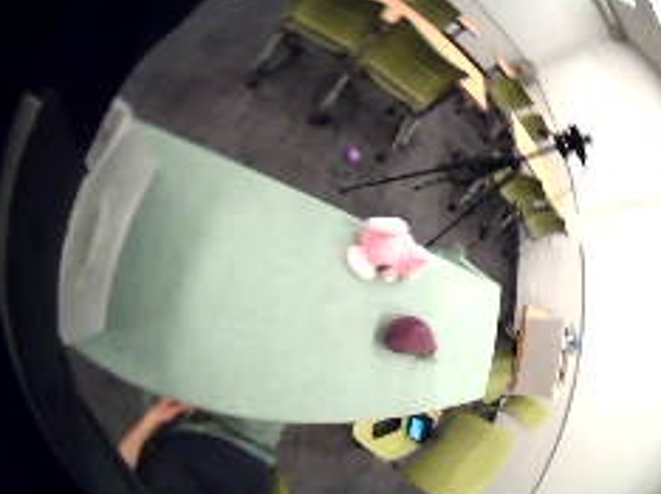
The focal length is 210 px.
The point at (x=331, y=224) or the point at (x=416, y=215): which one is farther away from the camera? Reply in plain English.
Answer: The point at (x=416, y=215) lies farther out.
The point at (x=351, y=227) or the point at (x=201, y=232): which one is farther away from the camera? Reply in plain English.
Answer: The point at (x=351, y=227) lies farther out.
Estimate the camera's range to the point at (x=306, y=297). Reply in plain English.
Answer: Around 415 millimetres.
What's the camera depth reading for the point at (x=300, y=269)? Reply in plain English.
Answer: I'd say 421 millimetres.
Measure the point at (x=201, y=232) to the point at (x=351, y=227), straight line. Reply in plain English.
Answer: roughly 299 millimetres
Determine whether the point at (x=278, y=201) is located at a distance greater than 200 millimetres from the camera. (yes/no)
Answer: Yes
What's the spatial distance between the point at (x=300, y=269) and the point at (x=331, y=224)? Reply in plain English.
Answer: About 115 millimetres apart.
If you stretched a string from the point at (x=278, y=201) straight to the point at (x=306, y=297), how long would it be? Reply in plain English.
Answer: It's about 197 millimetres.
